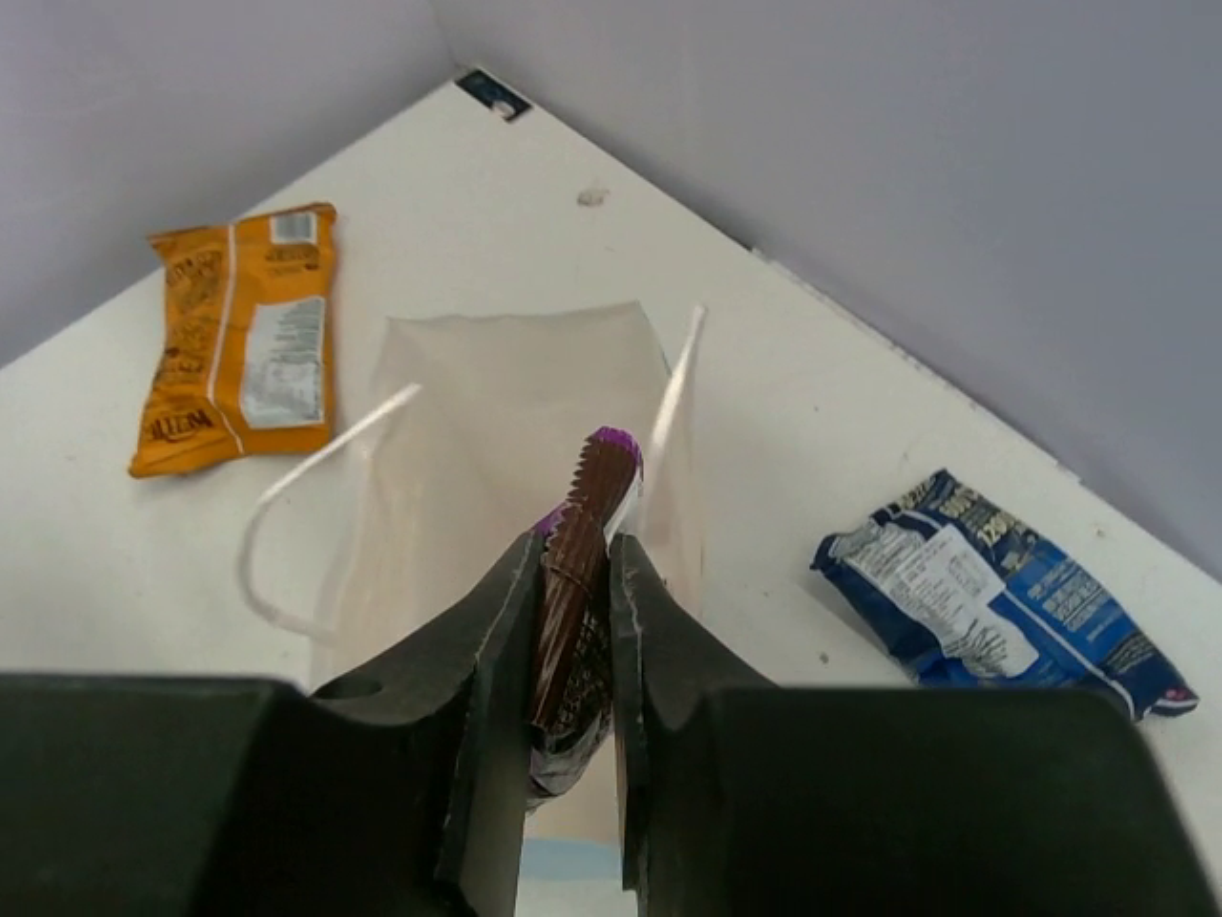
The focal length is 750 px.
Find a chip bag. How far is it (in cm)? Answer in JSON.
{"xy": [243, 383], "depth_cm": 60.9}
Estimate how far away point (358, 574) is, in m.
0.559
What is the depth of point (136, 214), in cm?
75.0
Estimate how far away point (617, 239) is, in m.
0.685
